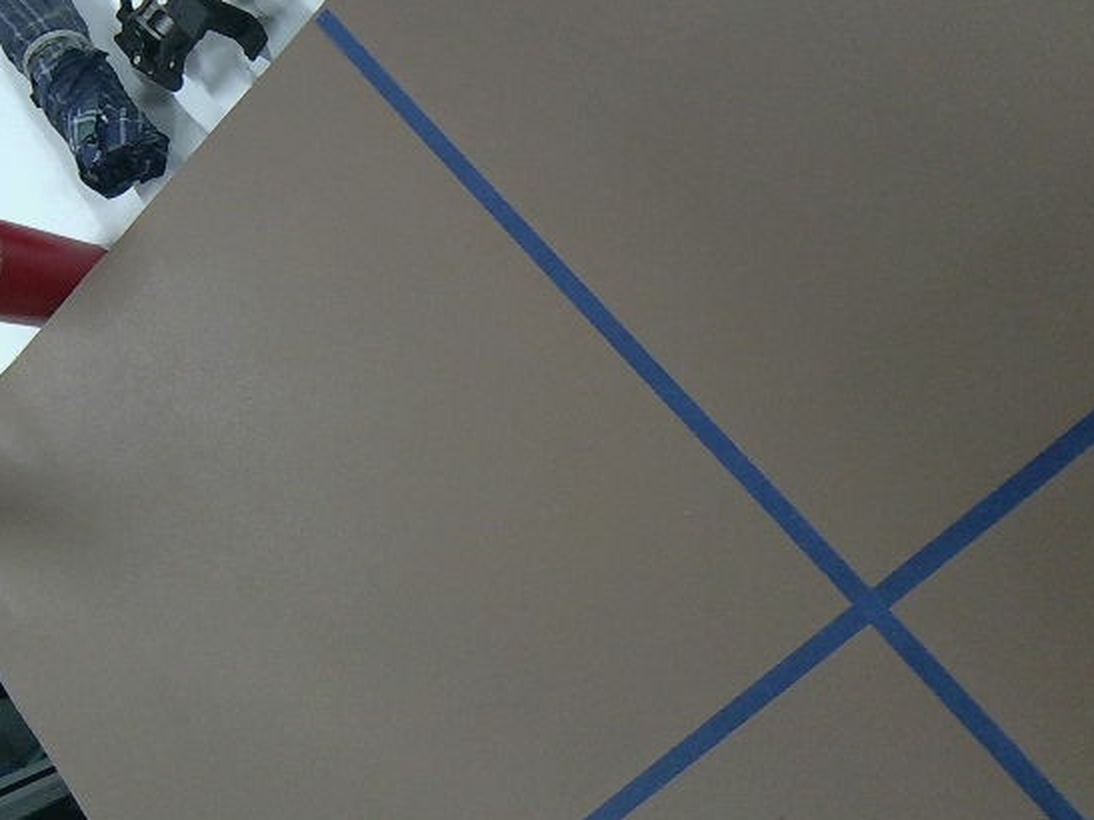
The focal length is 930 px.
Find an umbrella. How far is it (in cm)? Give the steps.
Pixel: (113, 141)
Edge pixels: (23, 73), (87, 31)
Apparent span = sqrt((87 - 23)**2 + (73 - 31)**2) = 77 px
Actual span ~ 5.1 cm
Depth = focal length * actual span / apparent span = 930 * 5.1 / 77 = 61.6 cm
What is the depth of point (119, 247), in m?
0.529
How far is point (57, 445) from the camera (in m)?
0.538
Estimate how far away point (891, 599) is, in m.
0.392
